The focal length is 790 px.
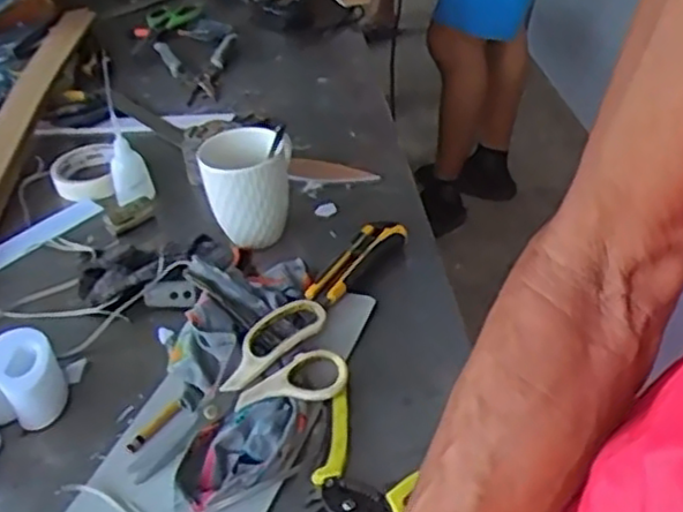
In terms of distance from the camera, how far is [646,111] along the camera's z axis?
0.300 m

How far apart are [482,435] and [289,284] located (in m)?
0.380

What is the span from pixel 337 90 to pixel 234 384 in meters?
0.617

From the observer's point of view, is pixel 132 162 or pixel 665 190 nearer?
pixel 665 190

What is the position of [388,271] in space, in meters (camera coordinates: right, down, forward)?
(0.044, 0.015, 0.744)

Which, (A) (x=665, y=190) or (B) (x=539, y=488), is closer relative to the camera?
(A) (x=665, y=190)

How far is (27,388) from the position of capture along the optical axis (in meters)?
0.607

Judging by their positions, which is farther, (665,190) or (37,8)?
(37,8)

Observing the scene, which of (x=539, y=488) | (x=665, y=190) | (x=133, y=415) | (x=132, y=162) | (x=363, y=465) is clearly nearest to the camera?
(x=665, y=190)

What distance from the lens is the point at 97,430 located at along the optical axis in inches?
24.92

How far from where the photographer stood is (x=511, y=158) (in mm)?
2205

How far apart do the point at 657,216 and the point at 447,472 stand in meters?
0.149

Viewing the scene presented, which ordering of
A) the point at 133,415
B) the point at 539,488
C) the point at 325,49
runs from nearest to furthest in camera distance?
the point at 539,488, the point at 133,415, the point at 325,49

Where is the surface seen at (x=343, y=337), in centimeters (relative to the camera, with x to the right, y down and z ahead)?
(0.2, 6.9, 67.0)

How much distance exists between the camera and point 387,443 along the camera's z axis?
582 mm

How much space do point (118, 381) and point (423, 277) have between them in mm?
289

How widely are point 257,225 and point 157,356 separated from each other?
0.162 m

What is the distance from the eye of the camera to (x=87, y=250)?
2.659 feet

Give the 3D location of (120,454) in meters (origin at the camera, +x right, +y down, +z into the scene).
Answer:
(-0.165, 0.149, 0.590)

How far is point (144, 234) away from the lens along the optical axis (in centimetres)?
83.8

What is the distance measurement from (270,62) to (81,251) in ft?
1.662

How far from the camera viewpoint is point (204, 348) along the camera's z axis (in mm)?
631

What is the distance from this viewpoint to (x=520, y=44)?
2036 millimetres
